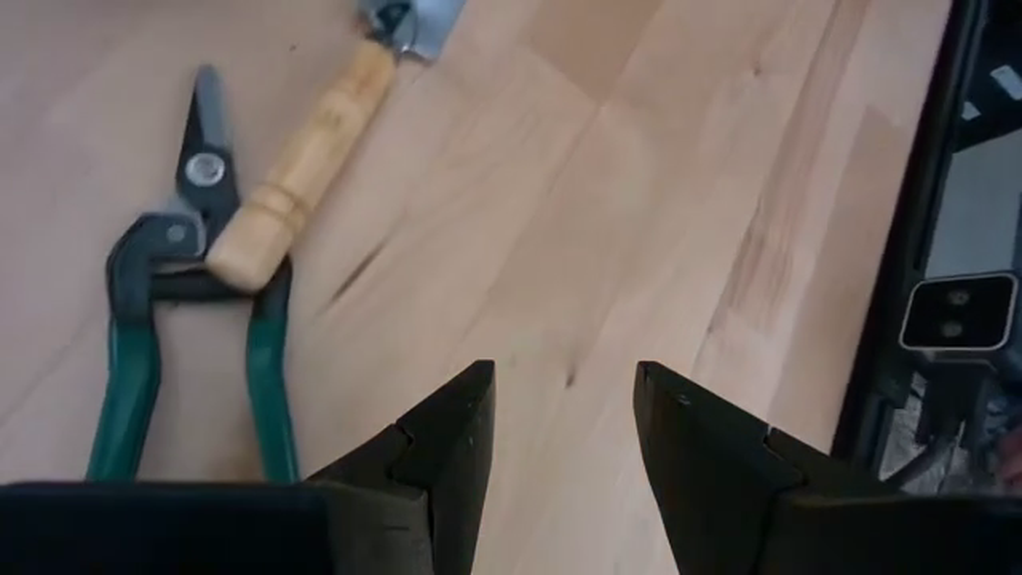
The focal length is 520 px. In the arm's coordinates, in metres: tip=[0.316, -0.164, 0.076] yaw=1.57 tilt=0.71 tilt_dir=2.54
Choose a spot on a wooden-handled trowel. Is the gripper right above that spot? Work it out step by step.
Wooden-handled trowel: at (395, 34)
Going straight down, the gripper lands at: (442, 393)
Error right in the picture ≈ -0.026 m
Error up in the picture ≈ 0.129 m
Picture right, in the arm's axes = (cos(yaw), sin(yaw)) = (cos(1.57), sin(1.57)) = (0.001, 1.000)
Picture up, in the arm's axes = (-sin(yaw), cos(yaw)) = (-1.000, 0.001)
Move = error right × picture right + error up × picture up = -0.026 × (0.001, 1.000) + 0.129 × (-1.000, 0.001) = (-0.129, -0.026) m
New position = tip + move = (0.316, -0.164) + (-0.129, -0.026) = (0.187, -0.190) m
Length of the move = √((-0.129)² + (-0.026)²) = 0.132 m
Lined up (within 0.02 m)? 0.132 ≥ 0.02, so no
